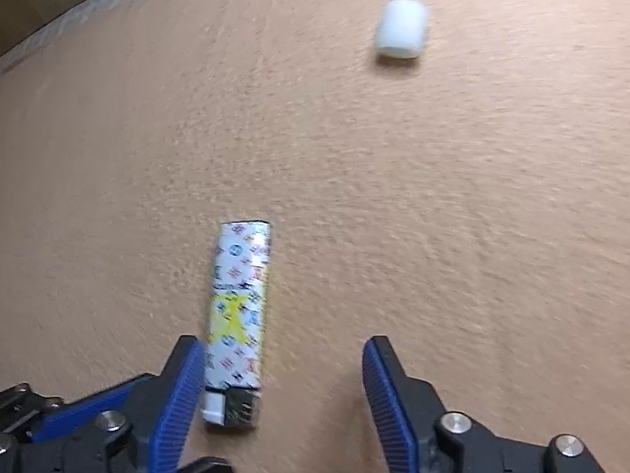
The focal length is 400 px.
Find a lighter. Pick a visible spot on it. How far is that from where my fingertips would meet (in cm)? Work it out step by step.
Where the fingertips would meet: pixel (284, 351), depth ≈ 12.9 cm
Lighter: pixel (239, 318), depth ≈ 14.9 cm
Forward = object depth - fingertip depth = 14.9 - 12.9 = 2.0 cm
Right of the fingertips ≈ -1.7 cm
Down from the fingertips ≈ -0.7 cm
Distance = sqrt(forward^2 + right^2 + down^2) = sqrt(2.0^2 + (-1.7)^2 + (-0.7)^2) = 2.7 cm
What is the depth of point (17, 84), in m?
0.351
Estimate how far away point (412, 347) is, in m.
0.130
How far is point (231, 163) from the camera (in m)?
0.184
